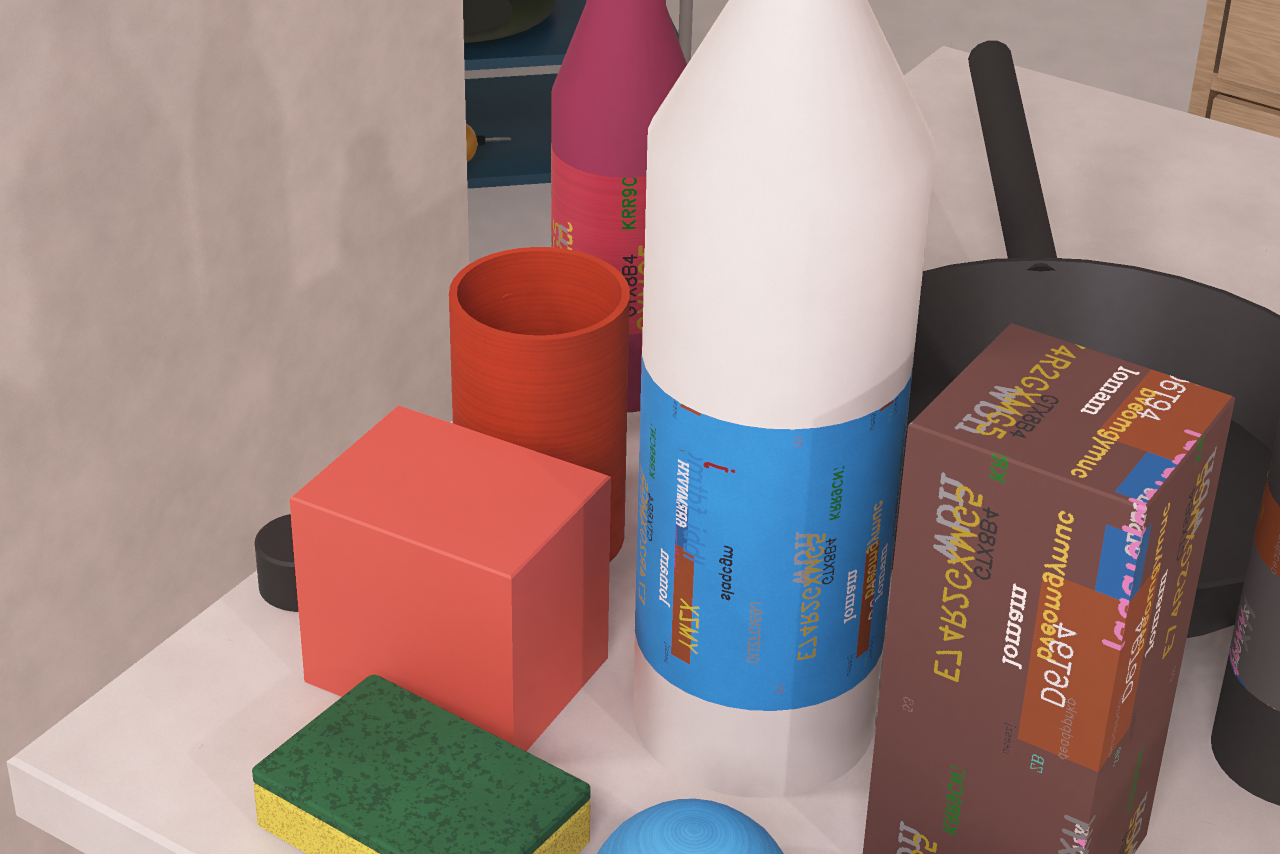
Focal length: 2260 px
<question>Checking: how far is the sponge seen at (414, 784) from the box seen at (454, 573)?</question>
<answer>7.1cm.</answer>
<question>Checking: how far is the surface at (1196, 762) from the surface at (319, 508)?</question>
<answer>32.3cm.</answer>
<question>Checking: how far is the surface at (973, 816) from the surface at (875, 704)?</question>
<answer>9.1cm.</answer>
<question>Checking: how far is the surface at (1150, 463) from the surface at (677, 127)?</question>
<answer>16.9cm.</answer>
<question>How far away does the box seen at (454, 573) sit from the point where this was shot?</question>
<answer>76.0cm.</answer>
<question>What's the range from the camera to the sponge seen at (414, 784)?</question>
<answer>74.8cm.</answer>
<question>Which has the larger depth value, the surface at (562, 601) or the surface at (1150, 463)?</question>
<answer>The surface at (562, 601).</answer>
<question>Give me the depth of the surface at (1196, 762).</question>
<answer>80.5cm.</answer>
